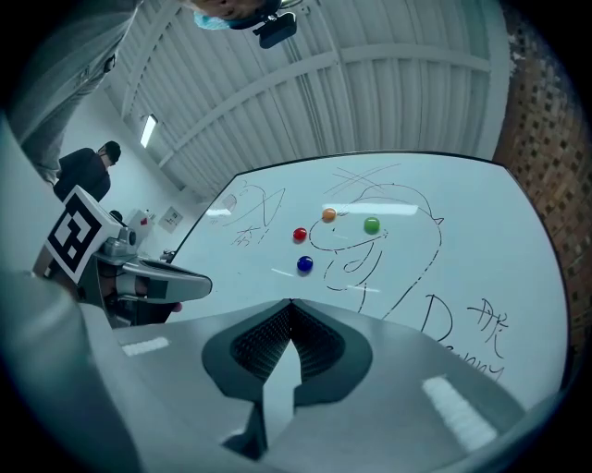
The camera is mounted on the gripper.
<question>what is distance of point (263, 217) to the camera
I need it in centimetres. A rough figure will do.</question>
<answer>39</answer>
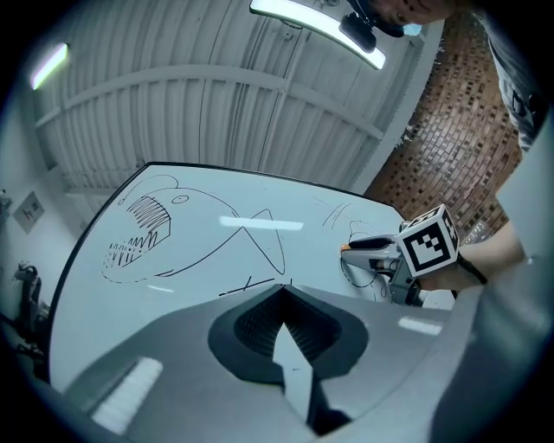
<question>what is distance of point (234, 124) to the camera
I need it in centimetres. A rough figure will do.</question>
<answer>116</answer>
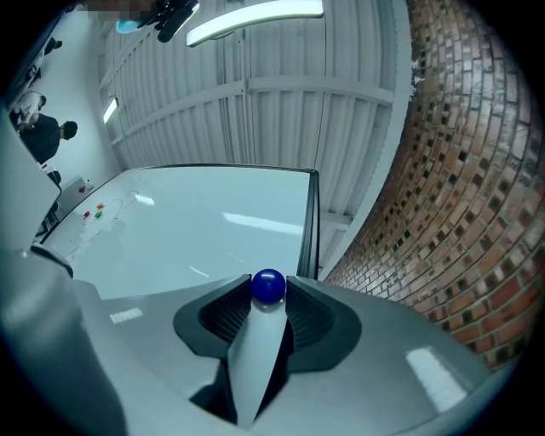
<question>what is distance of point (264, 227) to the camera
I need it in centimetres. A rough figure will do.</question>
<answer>17</answer>
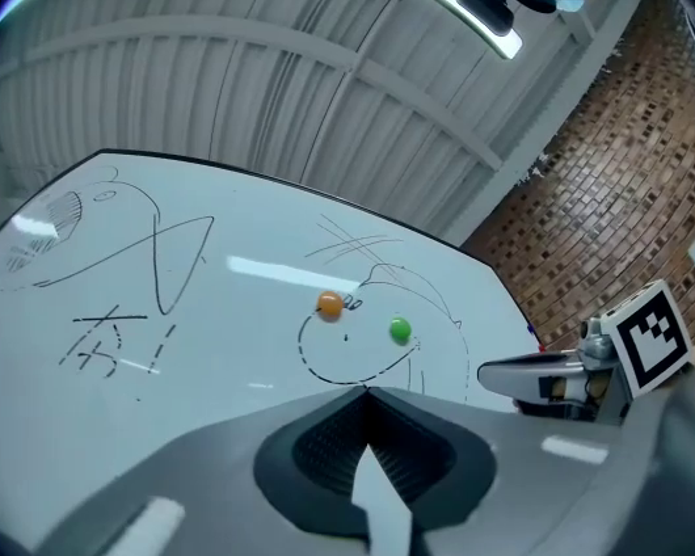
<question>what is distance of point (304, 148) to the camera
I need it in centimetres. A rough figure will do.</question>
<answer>132</answer>
